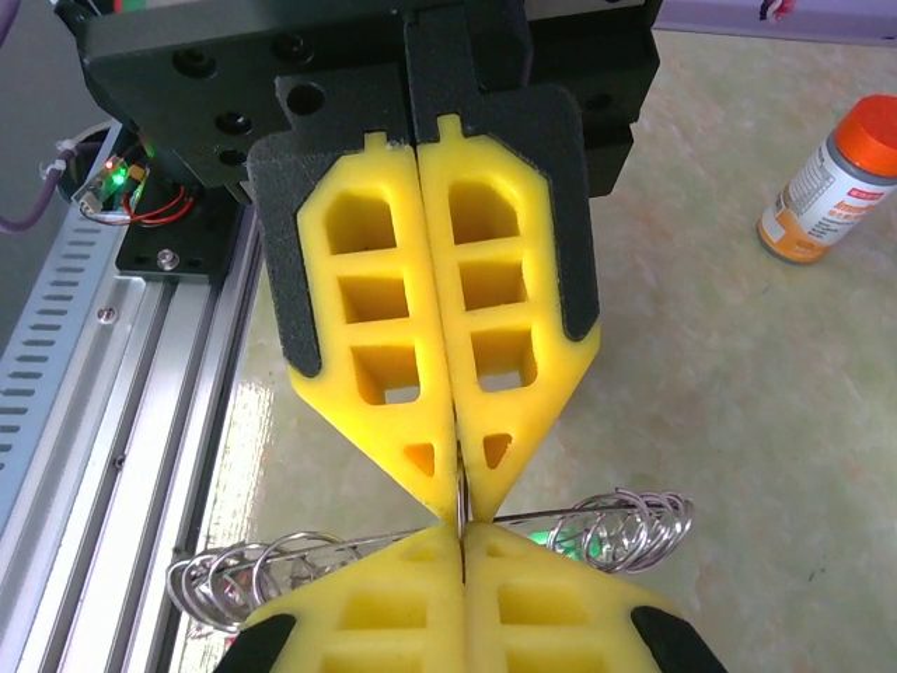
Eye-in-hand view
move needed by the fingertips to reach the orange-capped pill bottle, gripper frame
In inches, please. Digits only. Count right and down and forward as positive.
(9.5, -0.9, 10.8)
